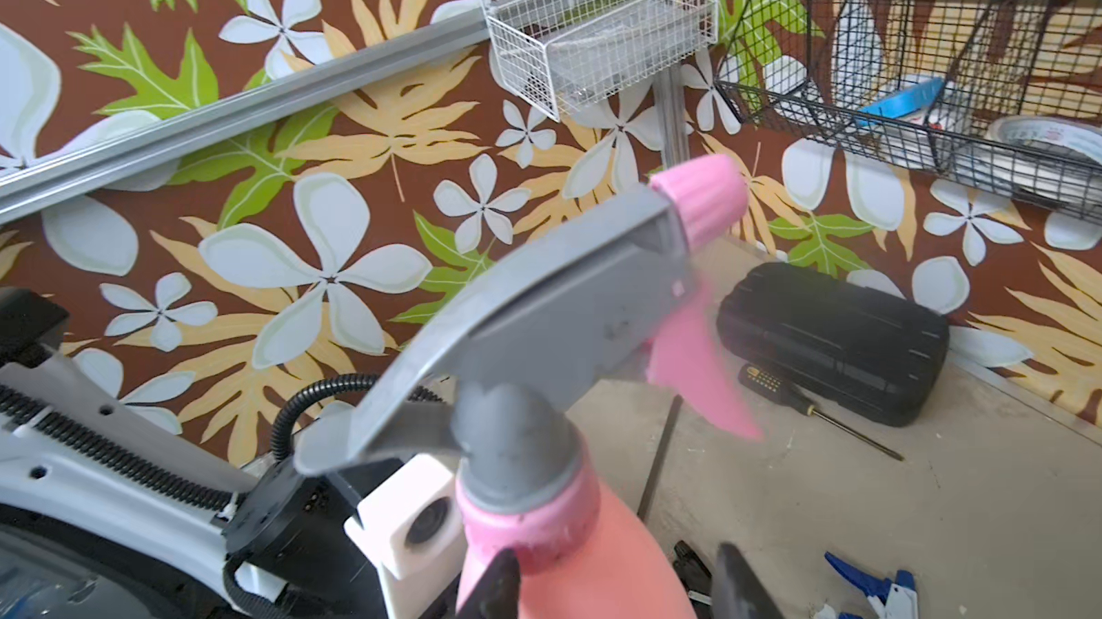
<question>From this photo, how wide is the black case, in m?</question>
<answer>It measures about 0.141 m.</answer>
